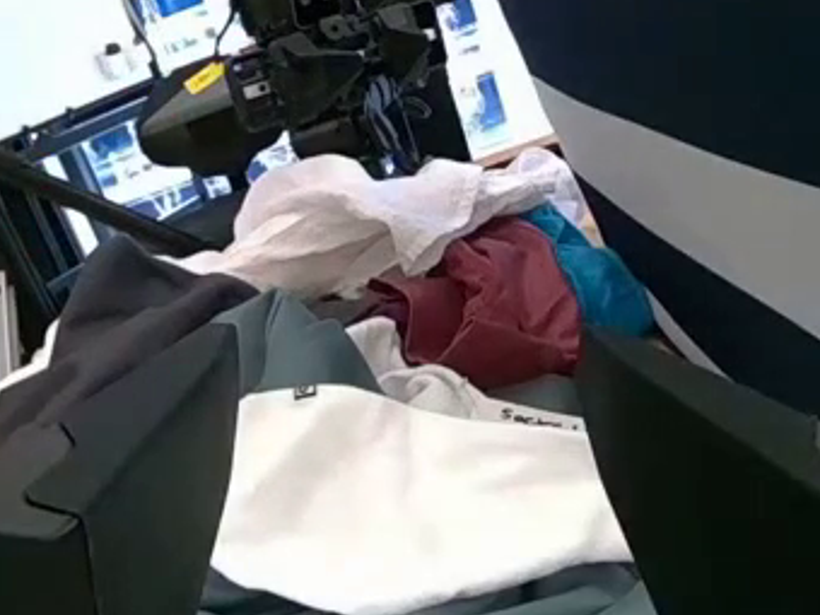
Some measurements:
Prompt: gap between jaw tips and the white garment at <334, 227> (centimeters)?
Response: 41.1 centimeters

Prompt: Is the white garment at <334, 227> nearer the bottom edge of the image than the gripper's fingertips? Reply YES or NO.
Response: NO

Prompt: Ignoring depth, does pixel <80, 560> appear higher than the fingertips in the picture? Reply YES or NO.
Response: NO

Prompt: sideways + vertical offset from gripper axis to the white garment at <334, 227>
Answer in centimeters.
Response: left by 1.5 centimeters, down by 13.0 centimeters

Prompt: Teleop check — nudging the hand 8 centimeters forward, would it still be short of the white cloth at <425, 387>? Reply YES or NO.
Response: YES

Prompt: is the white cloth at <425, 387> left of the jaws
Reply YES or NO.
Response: NO

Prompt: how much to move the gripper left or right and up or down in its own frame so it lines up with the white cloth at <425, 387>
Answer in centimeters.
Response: right by 2.5 centimeters, down by 12.3 centimeters

